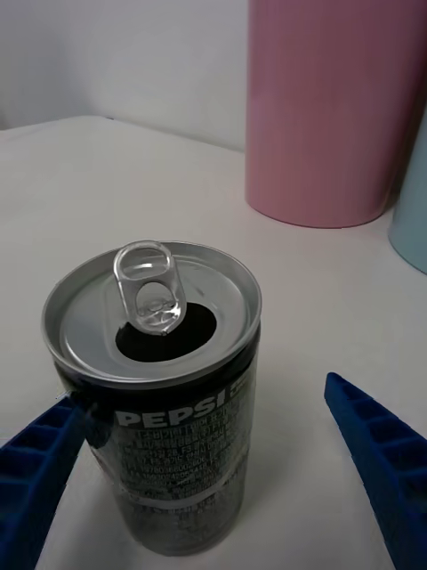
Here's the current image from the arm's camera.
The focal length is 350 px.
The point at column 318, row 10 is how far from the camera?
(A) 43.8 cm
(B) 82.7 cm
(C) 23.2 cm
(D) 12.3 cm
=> C
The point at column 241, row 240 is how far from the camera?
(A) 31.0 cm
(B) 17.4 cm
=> A
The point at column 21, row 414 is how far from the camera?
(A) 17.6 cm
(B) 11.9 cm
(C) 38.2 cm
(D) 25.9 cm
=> A
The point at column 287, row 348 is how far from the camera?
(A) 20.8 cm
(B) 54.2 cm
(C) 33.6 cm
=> A
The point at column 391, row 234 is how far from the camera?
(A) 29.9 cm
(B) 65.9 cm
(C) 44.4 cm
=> A
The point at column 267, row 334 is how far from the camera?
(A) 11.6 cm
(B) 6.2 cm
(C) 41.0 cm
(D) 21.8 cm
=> D
